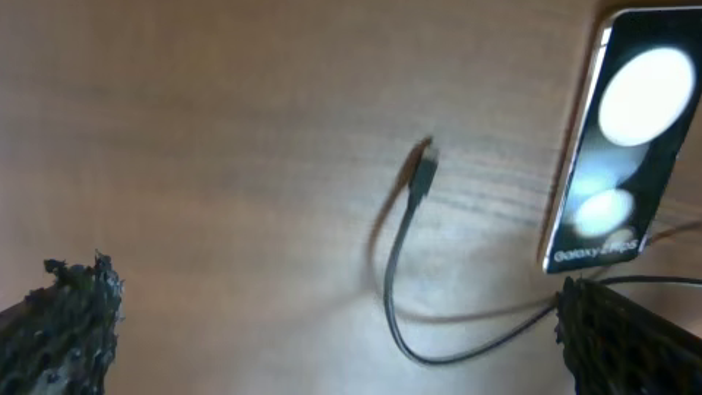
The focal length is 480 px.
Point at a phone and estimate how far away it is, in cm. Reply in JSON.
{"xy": [658, 43], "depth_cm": 24.1}
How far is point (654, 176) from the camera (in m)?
0.283
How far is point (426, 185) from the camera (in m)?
0.252
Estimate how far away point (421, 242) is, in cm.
26.9
